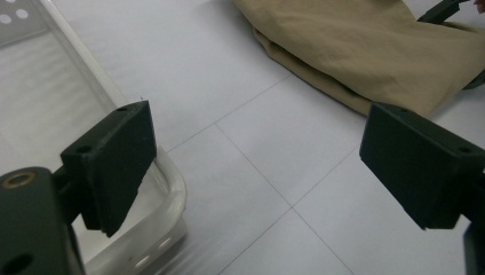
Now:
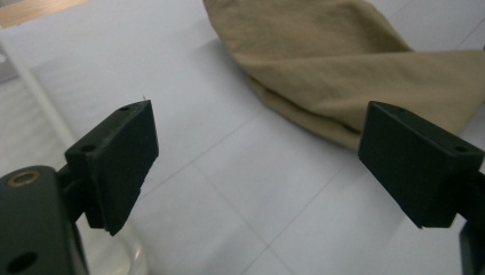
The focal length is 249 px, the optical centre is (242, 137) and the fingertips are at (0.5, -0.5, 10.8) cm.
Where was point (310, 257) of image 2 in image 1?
[334, 220]
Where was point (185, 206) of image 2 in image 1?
[208, 165]
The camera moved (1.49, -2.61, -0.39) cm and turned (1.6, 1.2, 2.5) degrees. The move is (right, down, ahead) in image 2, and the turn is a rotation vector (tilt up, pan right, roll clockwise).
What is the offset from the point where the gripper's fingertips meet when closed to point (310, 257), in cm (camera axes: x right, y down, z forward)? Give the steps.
Same point in image 1: (334, 220)
Lens distortion: small
Corrected for the turn = (334, 220) rotated by (-1.6, -1.2, -2.5) degrees = (333, 223)
Parallax in y = 223 - 257 = -34 px
Pixels from centre = 223 - 137 = 86 px
Depth = (focal length · move down - pixels from centre · move ahead) / parallax = (249 · (-2.61) - 86 · (-0.39)) / (-34) = (-649.89 - (-33.54)) / (-34) = -616.35 / (-34) = 18.1 cm
Right of the camera = (x - centre x) · depth / focal length = (310 - 242) · 18.1 / 249 = 4.9 cm
Down from the camera = (y - centre y) · depth / focal length = (257 - 137) · 18.1 / 249 = 8.7 cm
Offset = (right, down, depth) - fingertips = (4.9, 8.7, 18.1) - (0.5, -0.5, 10.8) = (4.4, 9.2, 7.3) cm
Between the fingers? no
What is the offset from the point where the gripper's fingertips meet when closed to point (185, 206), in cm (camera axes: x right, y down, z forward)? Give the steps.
Same point in image 1: (208, 165)
Lens distortion: small
Corrected for the turn = (208, 165) rotated by (-1.6, -1.2, -2.5) degrees = (204, 174)
Parallax in y = 174 - 206 = -32 px
Pixels from centre = 174 - 137 = 37 px
Depth = (focal length · move down - pixels from centre · move ahead) / parallax = (249 · (-2.61) - 37 · (-0.39)) / (-32) = (-649.89 - (-14.43)) / (-32) = -635.46 / (-32) = 19.9 cm
Right of the camera = (x - centre x) · depth / focal length = (185 - 242) · 19.9 / 249 = -4.6 cm
Down from the camera = (y - centre y) · depth / focal length = (206 - 137) · 19.9 / 249 = 5.5 cm
Offset = (right, down, depth) - fingertips = (-4.6, 5.5, 19.9) - (0.5, -0.5, 10.8) = (-5.1, 6.0, 9.1) cm
Between the fingers? no
